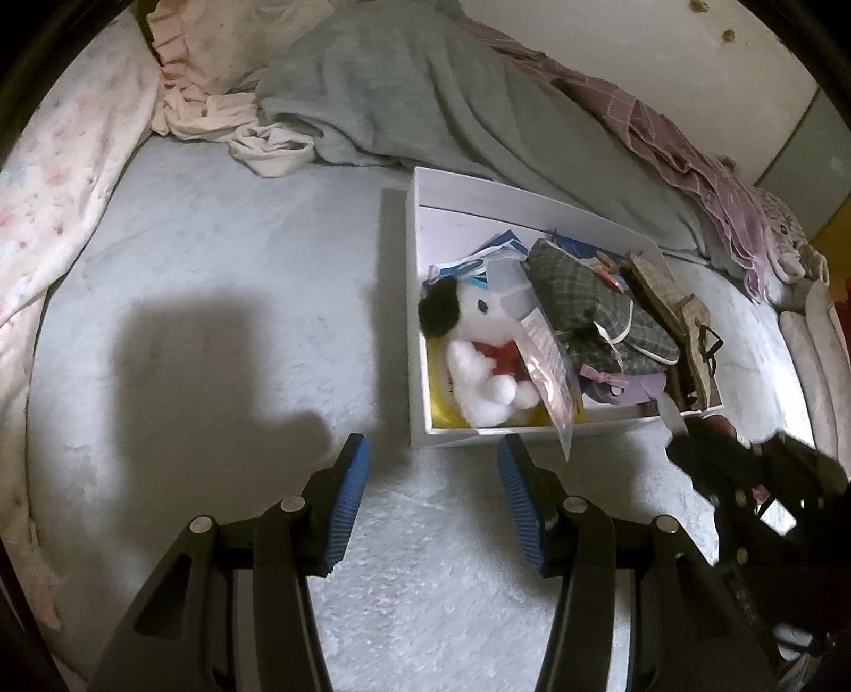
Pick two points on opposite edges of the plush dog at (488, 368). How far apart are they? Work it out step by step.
Real span ≈ 7.4 cm
Endpoints: (446, 277), (513, 420)
Span in pixels = √((513 - 446)² + (420 - 277)²) = 158 px
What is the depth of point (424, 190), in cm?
23.3
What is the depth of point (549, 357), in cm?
13.4
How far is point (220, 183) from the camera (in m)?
0.217
